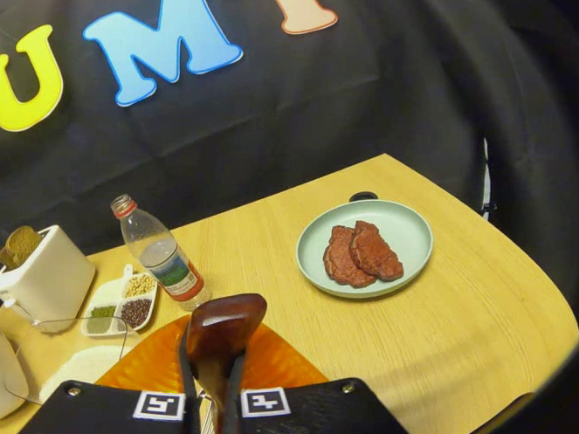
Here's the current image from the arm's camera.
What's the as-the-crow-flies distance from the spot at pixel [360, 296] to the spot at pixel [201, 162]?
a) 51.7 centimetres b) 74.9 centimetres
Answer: a
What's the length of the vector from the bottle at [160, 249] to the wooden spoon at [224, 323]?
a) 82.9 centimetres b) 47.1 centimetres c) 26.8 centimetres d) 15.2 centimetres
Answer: c
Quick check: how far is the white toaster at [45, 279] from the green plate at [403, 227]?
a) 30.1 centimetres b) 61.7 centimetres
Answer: b
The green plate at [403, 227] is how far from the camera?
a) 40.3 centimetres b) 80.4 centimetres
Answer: a
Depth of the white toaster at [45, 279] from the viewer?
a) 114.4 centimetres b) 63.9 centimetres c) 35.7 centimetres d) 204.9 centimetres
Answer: c
